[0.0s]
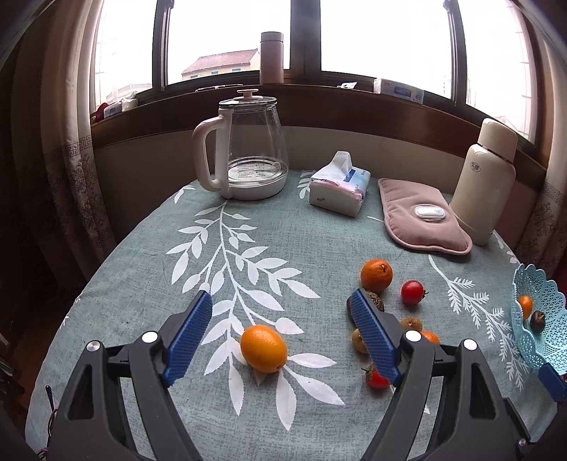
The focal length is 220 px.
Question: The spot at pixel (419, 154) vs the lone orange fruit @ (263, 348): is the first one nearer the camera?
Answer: no

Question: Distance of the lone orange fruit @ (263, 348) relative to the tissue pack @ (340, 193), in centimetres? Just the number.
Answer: 28.0

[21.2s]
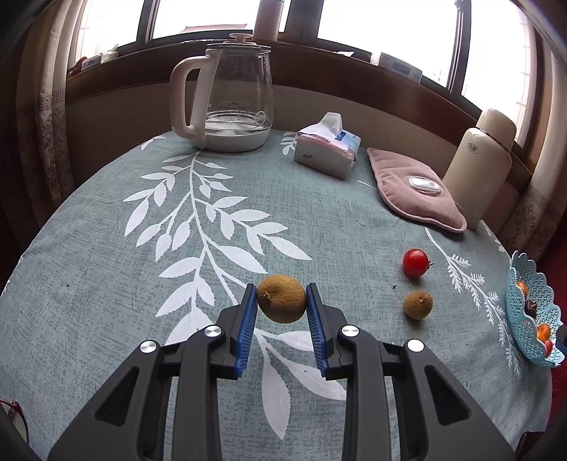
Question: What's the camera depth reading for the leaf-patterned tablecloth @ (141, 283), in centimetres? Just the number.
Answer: 14.1

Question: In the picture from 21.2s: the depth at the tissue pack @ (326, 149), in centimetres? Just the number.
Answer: 30.9

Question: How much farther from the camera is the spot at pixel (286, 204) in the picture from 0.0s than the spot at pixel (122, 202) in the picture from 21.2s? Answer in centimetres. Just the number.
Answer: 20.4

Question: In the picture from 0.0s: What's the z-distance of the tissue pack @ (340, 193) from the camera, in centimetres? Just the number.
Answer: 35.5

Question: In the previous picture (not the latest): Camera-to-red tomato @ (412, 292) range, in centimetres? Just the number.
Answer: 21.1

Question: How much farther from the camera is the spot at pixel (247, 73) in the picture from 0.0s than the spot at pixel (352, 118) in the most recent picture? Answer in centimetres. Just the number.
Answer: 7.5

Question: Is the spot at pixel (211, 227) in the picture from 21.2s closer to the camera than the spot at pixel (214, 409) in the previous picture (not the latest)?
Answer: no

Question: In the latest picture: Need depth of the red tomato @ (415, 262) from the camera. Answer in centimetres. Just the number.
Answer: 18.7

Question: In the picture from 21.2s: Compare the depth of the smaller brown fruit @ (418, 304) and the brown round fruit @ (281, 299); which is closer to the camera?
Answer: brown round fruit

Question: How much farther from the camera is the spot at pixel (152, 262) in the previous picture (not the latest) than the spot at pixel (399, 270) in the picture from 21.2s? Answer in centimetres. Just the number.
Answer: 5.7

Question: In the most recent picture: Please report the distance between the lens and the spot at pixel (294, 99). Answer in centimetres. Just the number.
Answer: 45.8

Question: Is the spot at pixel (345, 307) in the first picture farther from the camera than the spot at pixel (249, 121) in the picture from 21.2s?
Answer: no

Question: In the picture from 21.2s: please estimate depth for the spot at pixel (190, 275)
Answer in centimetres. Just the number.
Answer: 15.9

